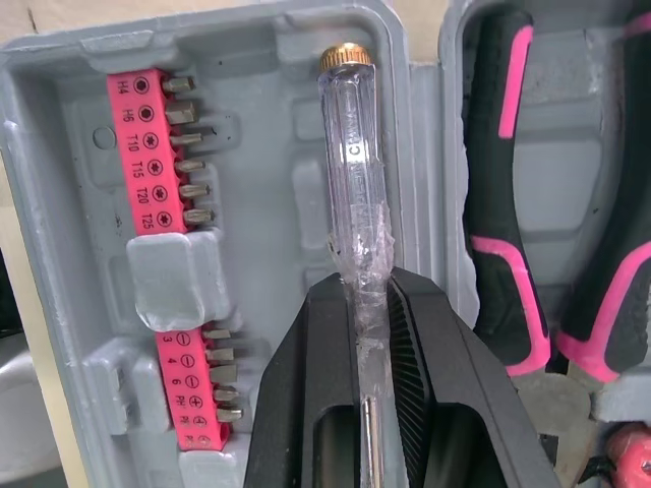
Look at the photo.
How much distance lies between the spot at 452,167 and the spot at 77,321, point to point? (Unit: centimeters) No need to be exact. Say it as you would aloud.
thirteen centimetres

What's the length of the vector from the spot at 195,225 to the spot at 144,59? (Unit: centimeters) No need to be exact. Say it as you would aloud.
five centimetres

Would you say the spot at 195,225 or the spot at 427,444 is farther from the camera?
the spot at 195,225

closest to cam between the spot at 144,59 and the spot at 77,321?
the spot at 144,59

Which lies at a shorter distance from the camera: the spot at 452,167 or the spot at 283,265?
the spot at 452,167

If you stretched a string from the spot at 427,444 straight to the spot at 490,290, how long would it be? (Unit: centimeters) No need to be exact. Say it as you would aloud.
seven centimetres

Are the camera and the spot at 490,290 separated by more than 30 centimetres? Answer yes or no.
no

